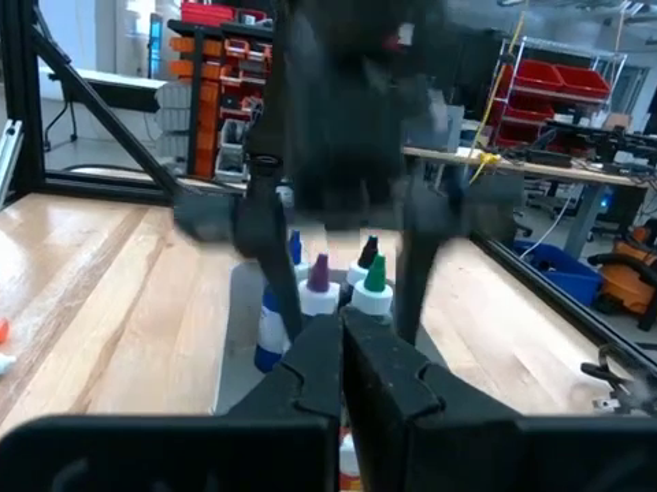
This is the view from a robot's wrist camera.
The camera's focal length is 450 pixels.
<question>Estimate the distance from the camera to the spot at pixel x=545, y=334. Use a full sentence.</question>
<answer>The camera is separated from the spot at pixel x=545, y=334 by 0.51 metres.</answer>
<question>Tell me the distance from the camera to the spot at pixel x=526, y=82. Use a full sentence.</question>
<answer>Along the camera's viewing axis, the spot at pixel x=526, y=82 is 3.87 metres out.</answer>
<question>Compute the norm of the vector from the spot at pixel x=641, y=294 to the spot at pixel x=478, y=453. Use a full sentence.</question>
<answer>The 3D distance between the spot at pixel x=641, y=294 and the spot at pixel x=478, y=453 comes to 2.92 metres.</answer>
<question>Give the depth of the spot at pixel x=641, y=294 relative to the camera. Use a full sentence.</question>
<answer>The distance between the lens and the spot at pixel x=641, y=294 is 2.45 metres.</answer>
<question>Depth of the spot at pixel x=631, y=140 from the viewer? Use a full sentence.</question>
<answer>The spot at pixel x=631, y=140 appears at a camera distance of 3.37 metres.</answer>
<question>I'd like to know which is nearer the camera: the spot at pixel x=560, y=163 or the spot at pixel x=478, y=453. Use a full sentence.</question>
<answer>From the camera's viewpoint, the closer of the spot at pixel x=560, y=163 and the spot at pixel x=478, y=453 is the spot at pixel x=478, y=453.</answer>
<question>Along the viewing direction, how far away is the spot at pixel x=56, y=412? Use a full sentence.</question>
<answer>Seen from the camera, the spot at pixel x=56, y=412 lies at a depth of 0.28 metres.</answer>
